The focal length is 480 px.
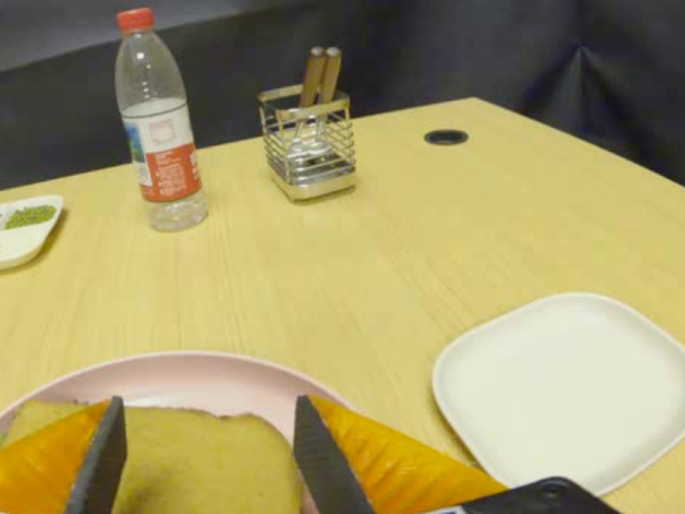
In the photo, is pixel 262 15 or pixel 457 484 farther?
pixel 262 15

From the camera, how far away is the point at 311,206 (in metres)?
0.47

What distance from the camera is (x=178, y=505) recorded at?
14.9 cm

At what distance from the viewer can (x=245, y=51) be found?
0.72 meters

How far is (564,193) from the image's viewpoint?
0.44 meters

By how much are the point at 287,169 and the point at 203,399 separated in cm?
28.8

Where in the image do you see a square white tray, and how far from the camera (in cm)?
[573, 387], 23.9 cm

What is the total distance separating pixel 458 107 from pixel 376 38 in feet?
0.79

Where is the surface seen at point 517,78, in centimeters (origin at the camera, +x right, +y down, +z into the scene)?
(38.8, -39.9, 90.3)

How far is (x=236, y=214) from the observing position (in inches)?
18.49

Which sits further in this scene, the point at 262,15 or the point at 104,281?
the point at 262,15

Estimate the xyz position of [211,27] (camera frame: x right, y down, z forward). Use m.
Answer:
(-0.199, -0.424, 0.678)

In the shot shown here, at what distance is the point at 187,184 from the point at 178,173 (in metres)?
0.02

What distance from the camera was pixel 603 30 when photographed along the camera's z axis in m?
0.78

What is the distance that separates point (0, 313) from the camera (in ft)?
1.09

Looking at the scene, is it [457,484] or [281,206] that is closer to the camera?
[457,484]

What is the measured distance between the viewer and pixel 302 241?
1.362 feet

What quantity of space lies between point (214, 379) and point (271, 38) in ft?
2.27
